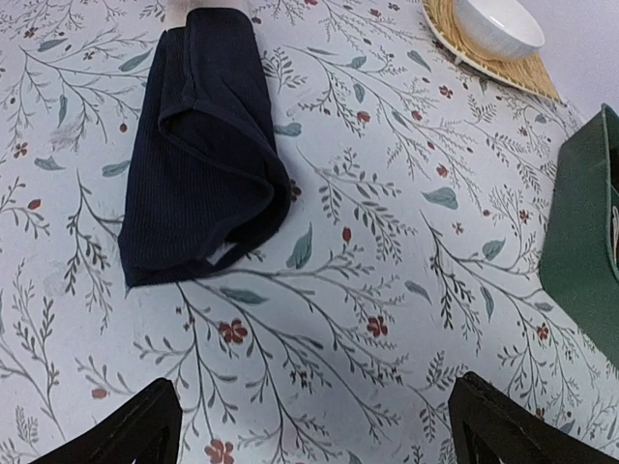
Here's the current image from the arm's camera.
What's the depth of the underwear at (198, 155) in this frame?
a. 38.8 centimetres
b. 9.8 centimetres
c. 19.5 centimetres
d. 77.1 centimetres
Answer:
c. 19.5 centimetres
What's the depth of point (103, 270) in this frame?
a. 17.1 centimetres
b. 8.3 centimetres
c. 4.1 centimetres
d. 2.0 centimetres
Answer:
a. 17.1 centimetres
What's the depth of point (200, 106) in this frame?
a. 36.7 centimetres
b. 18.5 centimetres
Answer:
b. 18.5 centimetres
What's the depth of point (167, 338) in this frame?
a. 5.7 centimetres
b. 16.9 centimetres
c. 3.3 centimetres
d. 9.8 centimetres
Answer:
b. 16.9 centimetres
